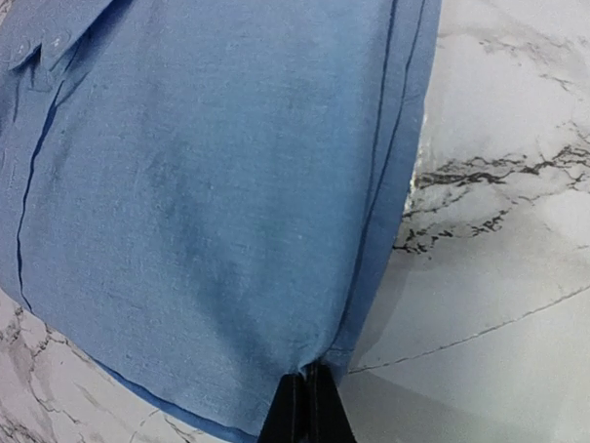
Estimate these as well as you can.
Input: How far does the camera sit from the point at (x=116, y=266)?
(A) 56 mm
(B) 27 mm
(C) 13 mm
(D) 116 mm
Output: D
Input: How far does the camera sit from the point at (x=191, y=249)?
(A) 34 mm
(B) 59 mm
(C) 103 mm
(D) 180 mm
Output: C
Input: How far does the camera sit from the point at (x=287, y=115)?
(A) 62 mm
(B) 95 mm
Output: B
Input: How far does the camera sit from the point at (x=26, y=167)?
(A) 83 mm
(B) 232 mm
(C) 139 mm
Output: C
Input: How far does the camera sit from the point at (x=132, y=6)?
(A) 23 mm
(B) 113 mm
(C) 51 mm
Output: B
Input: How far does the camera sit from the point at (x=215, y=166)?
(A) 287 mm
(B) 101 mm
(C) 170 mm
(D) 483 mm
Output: B
